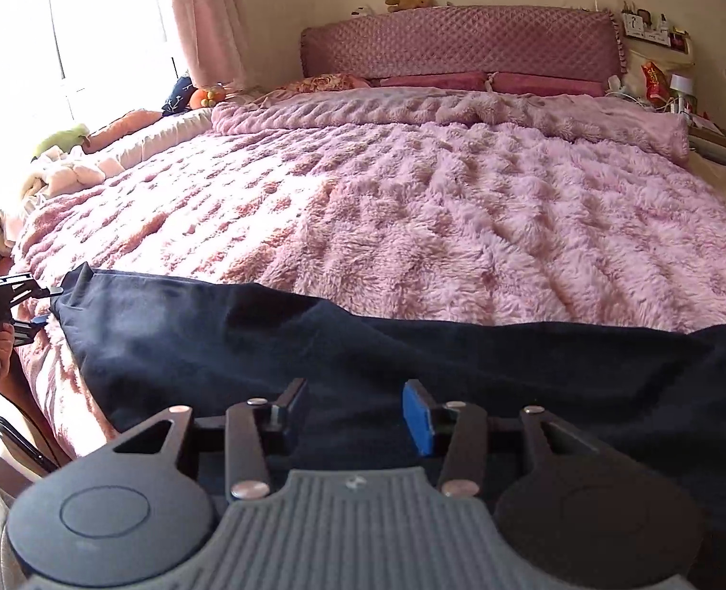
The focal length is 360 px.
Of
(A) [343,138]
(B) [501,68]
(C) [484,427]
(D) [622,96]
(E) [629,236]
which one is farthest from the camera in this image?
(B) [501,68]

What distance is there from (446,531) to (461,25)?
7.179ft

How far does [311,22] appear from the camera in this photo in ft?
6.648

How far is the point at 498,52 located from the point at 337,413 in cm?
201.4

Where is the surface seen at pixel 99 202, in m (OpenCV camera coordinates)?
(-0.791, -0.284, 0.842)

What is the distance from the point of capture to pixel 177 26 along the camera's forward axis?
1329 mm

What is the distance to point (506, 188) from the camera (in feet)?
1.454

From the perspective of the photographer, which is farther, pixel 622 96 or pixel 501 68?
pixel 501 68

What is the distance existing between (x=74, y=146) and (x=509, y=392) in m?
1.847

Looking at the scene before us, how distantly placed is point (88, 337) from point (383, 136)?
703 mm

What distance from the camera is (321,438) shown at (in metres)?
0.186

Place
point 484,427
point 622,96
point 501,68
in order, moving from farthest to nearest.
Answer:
point 501,68 > point 622,96 > point 484,427

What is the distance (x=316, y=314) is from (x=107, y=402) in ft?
0.642

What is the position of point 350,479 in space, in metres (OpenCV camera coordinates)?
(-0.002, 0.033, 0.059)

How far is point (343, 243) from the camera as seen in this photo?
39.6 centimetres

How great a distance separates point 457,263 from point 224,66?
1915mm

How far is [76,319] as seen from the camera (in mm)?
364

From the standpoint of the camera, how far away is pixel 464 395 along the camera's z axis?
192 mm

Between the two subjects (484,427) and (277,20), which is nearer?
(484,427)

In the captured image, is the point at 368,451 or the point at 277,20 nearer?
the point at 368,451

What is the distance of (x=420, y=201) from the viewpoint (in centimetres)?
44.5

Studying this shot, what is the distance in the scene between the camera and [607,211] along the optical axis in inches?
14.04

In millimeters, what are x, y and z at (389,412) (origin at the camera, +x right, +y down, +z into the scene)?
(16, 68, 202)
